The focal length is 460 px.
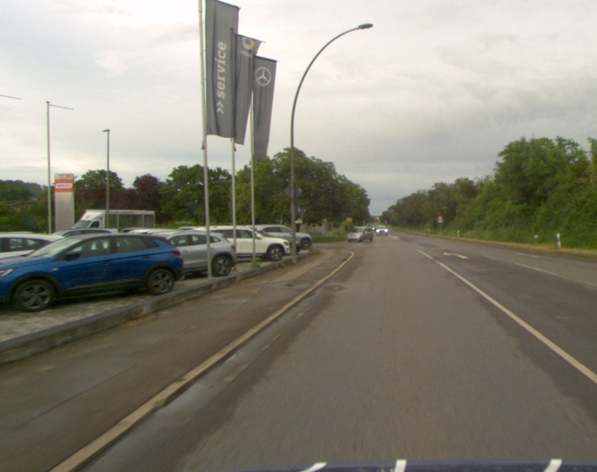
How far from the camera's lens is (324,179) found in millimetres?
48672

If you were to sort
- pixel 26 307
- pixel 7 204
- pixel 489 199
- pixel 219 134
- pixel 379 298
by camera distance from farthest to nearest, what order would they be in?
1. pixel 7 204
2. pixel 489 199
3. pixel 219 134
4. pixel 26 307
5. pixel 379 298

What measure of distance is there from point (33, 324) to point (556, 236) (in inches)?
1060

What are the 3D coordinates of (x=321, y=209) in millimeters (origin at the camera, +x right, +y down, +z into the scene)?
(2934, -2868, 49864)

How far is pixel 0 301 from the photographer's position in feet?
35.5

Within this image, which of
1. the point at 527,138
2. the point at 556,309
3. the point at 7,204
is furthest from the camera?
the point at 7,204

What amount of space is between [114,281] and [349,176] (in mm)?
41365

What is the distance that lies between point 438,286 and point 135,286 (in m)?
7.59

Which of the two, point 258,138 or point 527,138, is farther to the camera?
point 527,138

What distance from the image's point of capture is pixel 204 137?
50.9 ft

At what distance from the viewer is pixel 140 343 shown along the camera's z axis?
24.2 ft

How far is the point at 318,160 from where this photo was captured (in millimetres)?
48854

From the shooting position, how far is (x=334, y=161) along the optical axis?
5030 centimetres

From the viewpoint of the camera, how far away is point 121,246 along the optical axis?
45.5ft

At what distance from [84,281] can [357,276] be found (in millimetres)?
7722

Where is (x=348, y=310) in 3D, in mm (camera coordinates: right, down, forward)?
(1107, 1515, 9386)

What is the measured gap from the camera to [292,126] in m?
19.5

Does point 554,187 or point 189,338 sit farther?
point 554,187

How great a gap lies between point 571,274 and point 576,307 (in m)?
5.35

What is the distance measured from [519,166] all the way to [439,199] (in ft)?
136

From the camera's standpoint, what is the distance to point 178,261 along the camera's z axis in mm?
13326

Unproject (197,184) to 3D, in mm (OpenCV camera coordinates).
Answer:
(-13727, -7580, 72723)

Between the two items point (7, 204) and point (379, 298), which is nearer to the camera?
point (379, 298)
